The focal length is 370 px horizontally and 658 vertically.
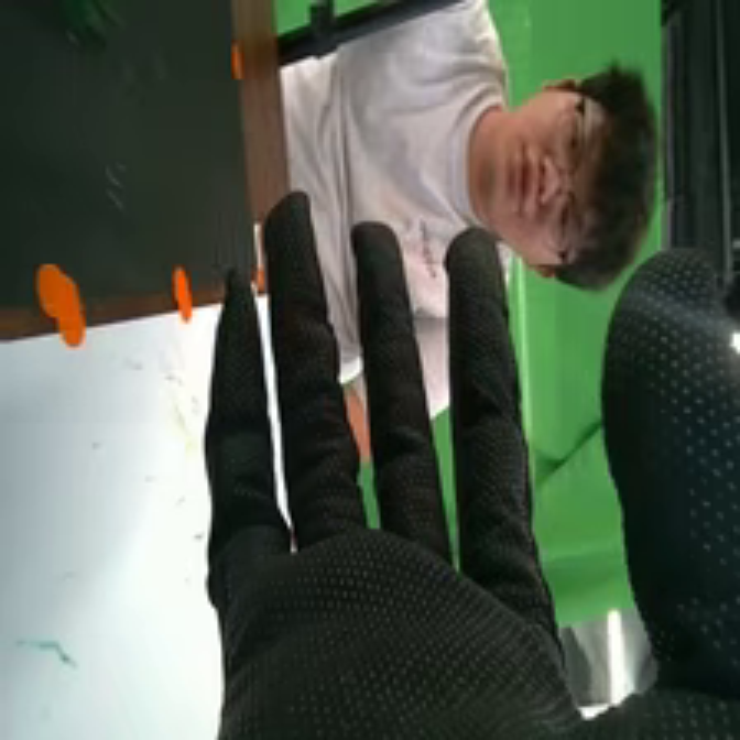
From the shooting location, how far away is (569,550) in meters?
1.315

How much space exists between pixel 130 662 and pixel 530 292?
135.2cm

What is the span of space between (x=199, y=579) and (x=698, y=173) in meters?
3.248

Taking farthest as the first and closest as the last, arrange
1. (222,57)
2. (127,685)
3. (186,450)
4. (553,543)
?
(553,543) > (222,57) > (186,450) > (127,685)

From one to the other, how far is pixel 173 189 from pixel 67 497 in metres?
0.129

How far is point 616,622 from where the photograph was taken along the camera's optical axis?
229.5cm

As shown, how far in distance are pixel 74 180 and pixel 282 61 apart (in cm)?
37.8

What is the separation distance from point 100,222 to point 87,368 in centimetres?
4.3

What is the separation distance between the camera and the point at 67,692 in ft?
0.506

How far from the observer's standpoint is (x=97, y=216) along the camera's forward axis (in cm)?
18.5

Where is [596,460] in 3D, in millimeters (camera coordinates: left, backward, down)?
(-779, -1298, 184)

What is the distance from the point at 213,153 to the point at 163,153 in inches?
2.49

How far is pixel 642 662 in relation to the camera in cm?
216.3

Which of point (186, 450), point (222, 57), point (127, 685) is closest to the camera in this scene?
point (127, 685)

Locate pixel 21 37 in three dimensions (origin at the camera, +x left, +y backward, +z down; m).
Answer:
(0.145, -0.154, -0.077)

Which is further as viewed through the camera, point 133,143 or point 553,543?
point 553,543

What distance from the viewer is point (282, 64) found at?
0.506 metres

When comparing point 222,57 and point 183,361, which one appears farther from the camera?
point 222,57

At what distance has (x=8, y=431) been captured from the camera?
0.140 meters

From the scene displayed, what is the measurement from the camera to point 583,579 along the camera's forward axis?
1.320 meters

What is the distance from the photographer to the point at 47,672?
0.147 metres

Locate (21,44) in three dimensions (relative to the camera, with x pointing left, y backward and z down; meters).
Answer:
(0.145, -0.154, -0.075)
